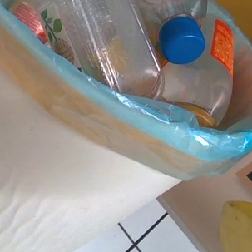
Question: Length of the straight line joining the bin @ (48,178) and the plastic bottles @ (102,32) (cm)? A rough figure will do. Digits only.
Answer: 10

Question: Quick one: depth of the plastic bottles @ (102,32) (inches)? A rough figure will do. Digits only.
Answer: 9

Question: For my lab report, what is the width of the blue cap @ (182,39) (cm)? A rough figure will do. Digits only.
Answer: 3

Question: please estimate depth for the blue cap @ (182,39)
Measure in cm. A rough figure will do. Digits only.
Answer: 24

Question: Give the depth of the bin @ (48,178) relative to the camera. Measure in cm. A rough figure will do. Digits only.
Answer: 22

